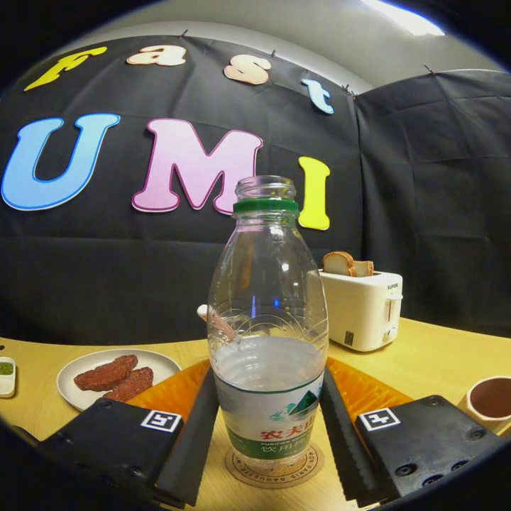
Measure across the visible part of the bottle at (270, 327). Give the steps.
Physical span ≈ 5.8 cm
Endpoints: (207, 327), (328, 327)
Apparent span = 328 − 207 = 121 px
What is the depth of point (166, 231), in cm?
46.5
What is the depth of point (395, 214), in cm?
92.8
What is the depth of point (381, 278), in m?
0.392
